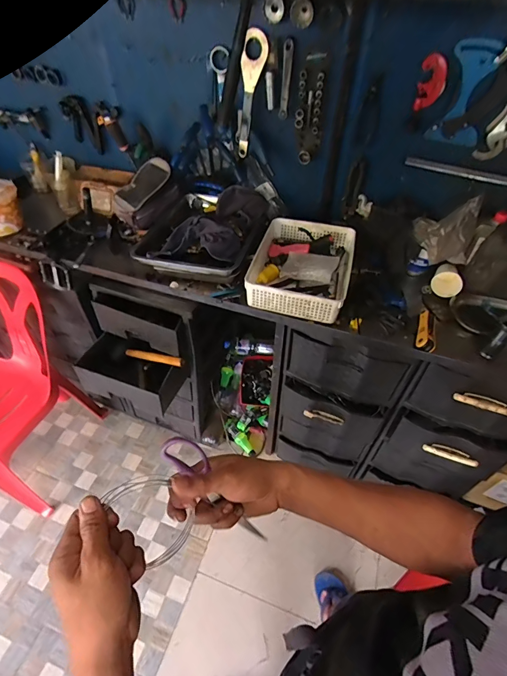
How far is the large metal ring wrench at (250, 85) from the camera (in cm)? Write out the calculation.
Edges: (265, 33), (238, 155)
Actual size parallel to the image plane ≈ 32.7 cm
Size in pixels = √((265 - 238)² + (155 - 33)²) = 125 px
Focal length ≈ 360 px
Distance from the camera = focal length · actual size / size in pixels = 360 · 32.7 / 125 = 94.2 cm
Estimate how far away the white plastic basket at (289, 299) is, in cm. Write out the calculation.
Edges: (251, 260), (349, 282)
Actual size parallel to the image plane ≈ 27.7 cm
Size in pixels = √((349 - 251)² + (282 - 260)²) = 100 px
Distance from the camera = focal length · actual size / size in pixels = 360 · 27.7 / 100 = 99.7 cm
